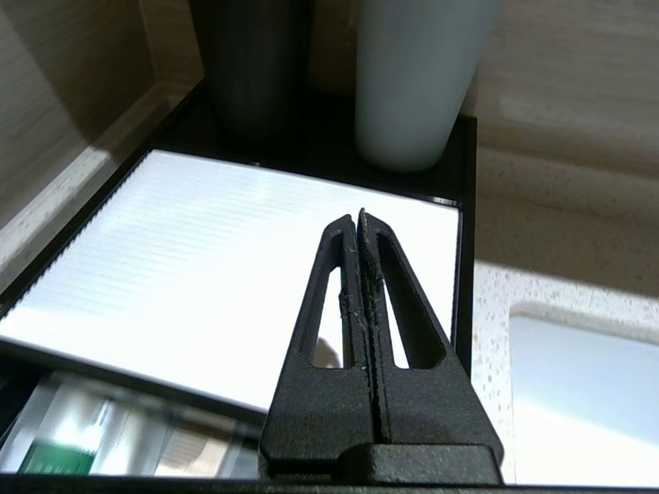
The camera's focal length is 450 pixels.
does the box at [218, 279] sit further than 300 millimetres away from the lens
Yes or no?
no
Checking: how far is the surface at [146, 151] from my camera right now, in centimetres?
Roughly 27.8 centimetres.
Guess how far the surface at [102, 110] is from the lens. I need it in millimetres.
Depth: 323 millimetres.
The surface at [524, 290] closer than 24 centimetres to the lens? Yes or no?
no
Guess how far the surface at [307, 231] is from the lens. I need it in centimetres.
That's 24.1 centimetres.
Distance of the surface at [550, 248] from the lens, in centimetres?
Close to 33.5 centimetres.
